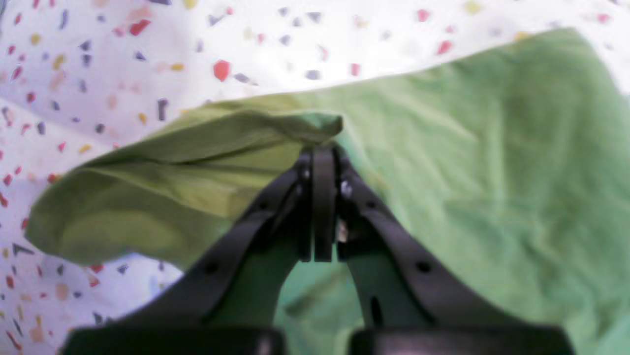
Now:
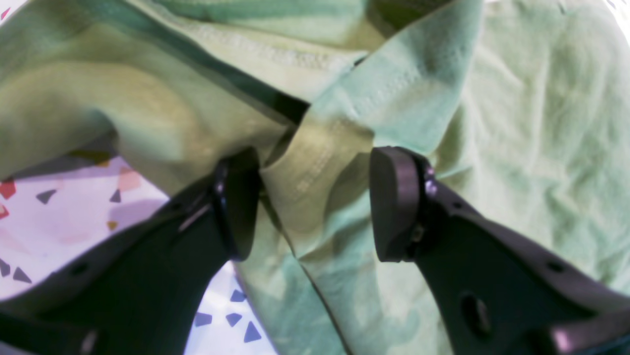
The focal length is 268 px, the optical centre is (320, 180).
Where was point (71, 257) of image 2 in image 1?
[141, 304]
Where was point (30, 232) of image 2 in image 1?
[119, 288]
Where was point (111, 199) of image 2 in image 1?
[160, 267]
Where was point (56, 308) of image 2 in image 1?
on the gripper
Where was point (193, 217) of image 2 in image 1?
on the gripper
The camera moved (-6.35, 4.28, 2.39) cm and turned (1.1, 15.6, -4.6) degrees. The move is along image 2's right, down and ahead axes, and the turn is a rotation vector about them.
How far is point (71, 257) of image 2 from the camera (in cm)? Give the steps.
Same point in image 1: (141, 304)
Lens distortion: small
Without the rotation = (141, 304) rotated by (-1.1, -15.6, 4.6) degrees = (-9, 324)
Disparity in x = -9 - 71 = -80 px
Pixels from centre = -9 - 320 = -329 px
Depth = (focal length · move right - pixels from centre · move ahead) / disparity = (268 · (-6.35) - (-329) · 2.39) / (-80) = (-1701.8 - (-786.31)) / (-80) = -915.49 / (-80) = 11.4 cm
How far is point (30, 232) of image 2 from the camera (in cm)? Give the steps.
Same point in image 1: (119, 288)
Lens distortion: too large to triangulate
Estimated depth ≈ 11.5 cm
